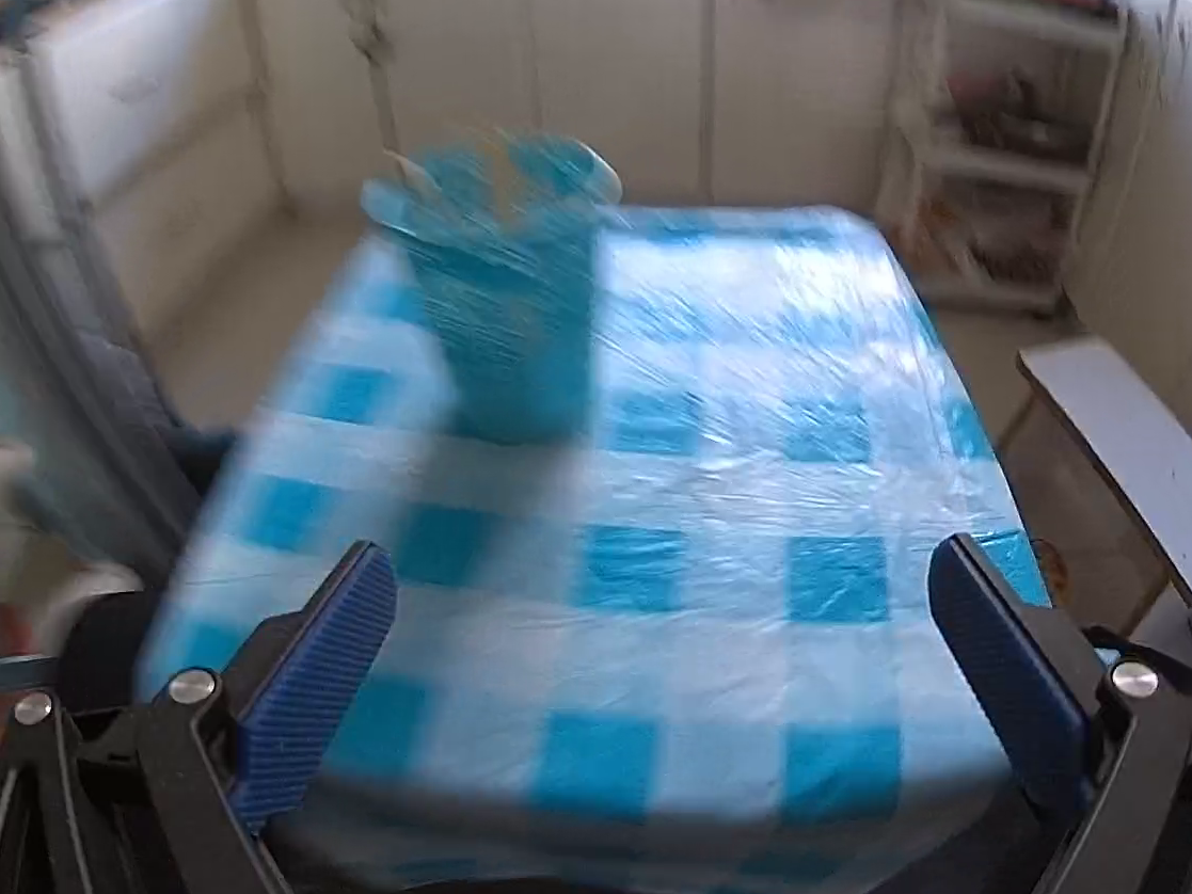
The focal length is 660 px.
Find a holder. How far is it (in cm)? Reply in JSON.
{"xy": [503, 310], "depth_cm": 32.1}
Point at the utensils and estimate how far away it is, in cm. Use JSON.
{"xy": [503, 160], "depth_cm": 38.4}
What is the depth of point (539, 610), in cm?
31.9
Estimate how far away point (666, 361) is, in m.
0.471
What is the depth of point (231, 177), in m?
1.277
